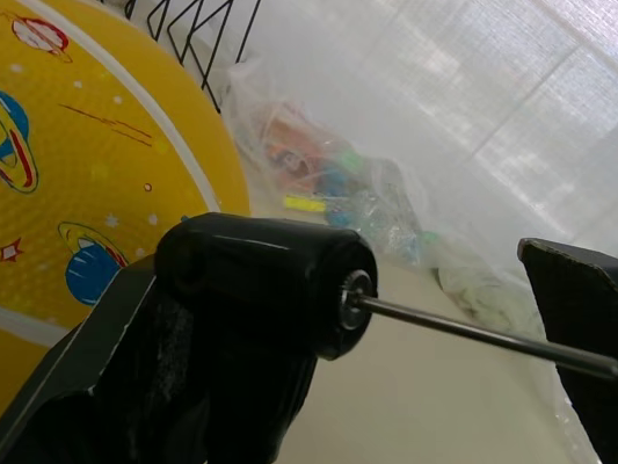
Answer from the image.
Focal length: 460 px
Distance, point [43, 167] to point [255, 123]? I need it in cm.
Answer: around 48.1 centimetres
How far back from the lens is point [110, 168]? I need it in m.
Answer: around 0.108 metres
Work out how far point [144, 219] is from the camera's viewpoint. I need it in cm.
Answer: around 11.0 centimetres
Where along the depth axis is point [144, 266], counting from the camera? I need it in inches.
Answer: around 3.1 inches
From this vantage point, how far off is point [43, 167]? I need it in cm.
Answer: around 10.0 centimetres
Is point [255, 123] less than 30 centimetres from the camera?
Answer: no
